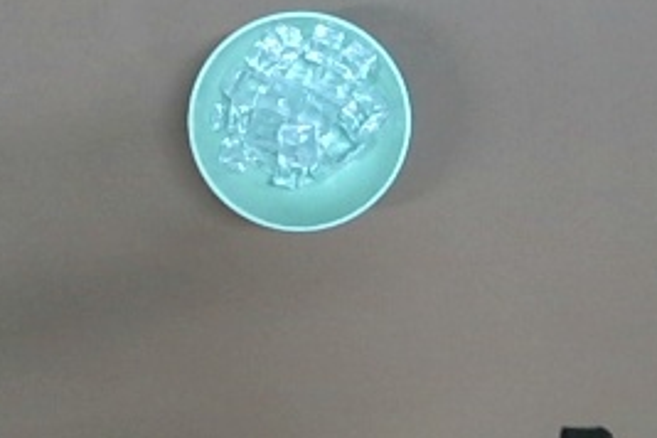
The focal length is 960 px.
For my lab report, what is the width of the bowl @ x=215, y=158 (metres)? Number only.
0.137
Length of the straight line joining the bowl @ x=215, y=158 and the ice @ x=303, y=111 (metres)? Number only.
0.062
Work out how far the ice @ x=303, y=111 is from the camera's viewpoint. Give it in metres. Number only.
0.599
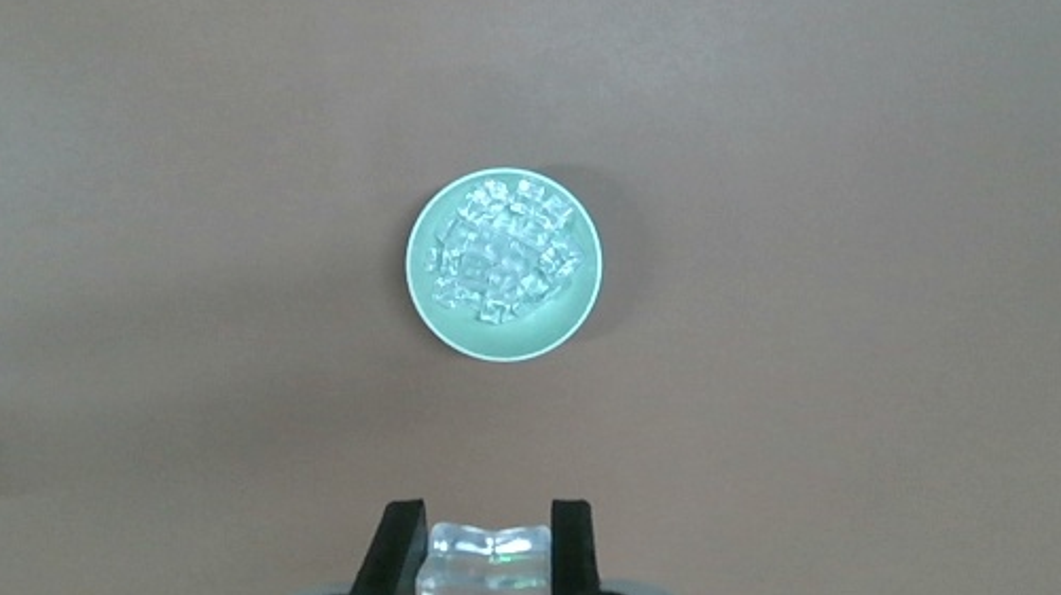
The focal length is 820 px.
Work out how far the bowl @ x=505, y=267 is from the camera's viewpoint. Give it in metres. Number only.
0.587
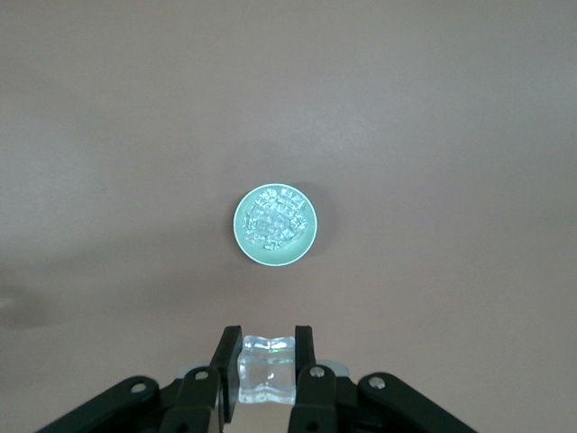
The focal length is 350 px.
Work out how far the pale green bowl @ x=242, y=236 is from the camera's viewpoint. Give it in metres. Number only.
0.577
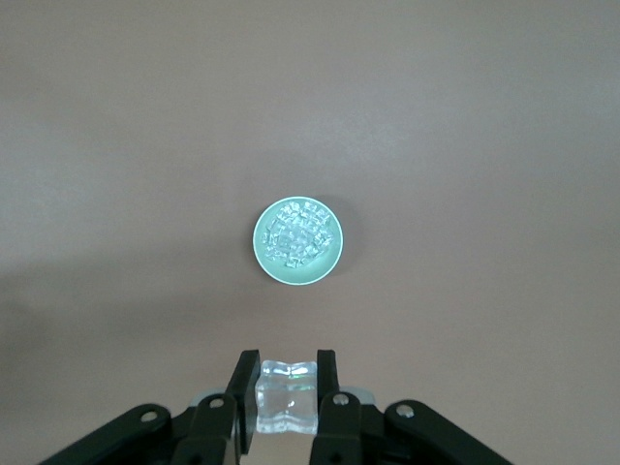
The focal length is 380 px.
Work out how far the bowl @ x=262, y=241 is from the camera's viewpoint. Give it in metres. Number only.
0.577
